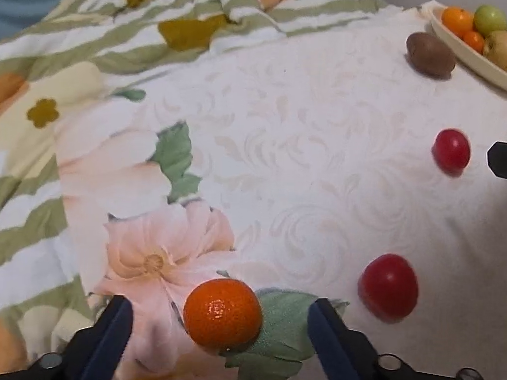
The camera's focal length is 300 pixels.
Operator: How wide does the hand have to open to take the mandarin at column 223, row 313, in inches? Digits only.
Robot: 1.4
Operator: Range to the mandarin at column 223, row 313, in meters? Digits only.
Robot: 0.125
